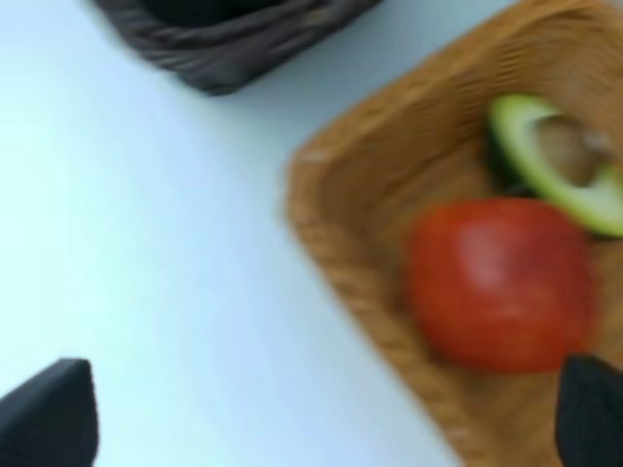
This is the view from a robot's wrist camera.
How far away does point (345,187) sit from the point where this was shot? 26.2 cm
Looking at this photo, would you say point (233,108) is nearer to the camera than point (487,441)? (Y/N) N
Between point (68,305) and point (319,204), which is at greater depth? point (68,305)
